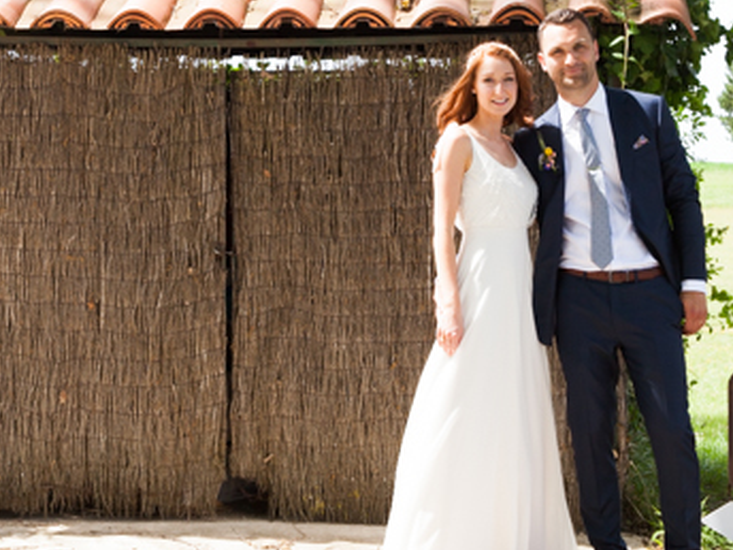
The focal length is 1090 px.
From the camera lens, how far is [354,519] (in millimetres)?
5354

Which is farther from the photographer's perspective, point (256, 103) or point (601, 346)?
point (256, 103)

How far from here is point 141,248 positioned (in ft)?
17.7

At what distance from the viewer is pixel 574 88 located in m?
4.03

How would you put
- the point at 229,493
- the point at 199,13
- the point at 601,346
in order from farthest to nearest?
the point at 229,493
the point at 199,13
the point at 601,346

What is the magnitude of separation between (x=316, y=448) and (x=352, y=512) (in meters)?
0.36

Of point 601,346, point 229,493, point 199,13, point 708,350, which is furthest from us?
point 708,350

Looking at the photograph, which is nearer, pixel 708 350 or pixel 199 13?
pixel 199 13

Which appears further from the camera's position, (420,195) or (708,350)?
(708,350)

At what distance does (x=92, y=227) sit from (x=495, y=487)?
248 cm

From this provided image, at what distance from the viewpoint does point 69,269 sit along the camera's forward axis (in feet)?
17.9

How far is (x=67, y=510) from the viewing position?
18.3 ft

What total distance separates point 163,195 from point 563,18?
2280 mm

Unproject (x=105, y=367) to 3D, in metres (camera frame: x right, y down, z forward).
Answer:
(-1.26, 0.45, 5.47)

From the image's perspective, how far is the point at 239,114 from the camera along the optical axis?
5.32m

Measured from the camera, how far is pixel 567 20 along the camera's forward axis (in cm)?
397

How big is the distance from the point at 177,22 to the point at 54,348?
1.71 meters

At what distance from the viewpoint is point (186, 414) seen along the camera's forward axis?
5.44 metres

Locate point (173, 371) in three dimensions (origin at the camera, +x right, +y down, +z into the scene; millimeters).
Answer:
(-928, 466, 5428)

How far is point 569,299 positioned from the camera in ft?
13.2

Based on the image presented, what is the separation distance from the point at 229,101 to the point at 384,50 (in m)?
0.80

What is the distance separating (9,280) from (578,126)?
2.97 m

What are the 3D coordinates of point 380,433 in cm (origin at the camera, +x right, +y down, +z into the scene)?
(7, 76, 527)
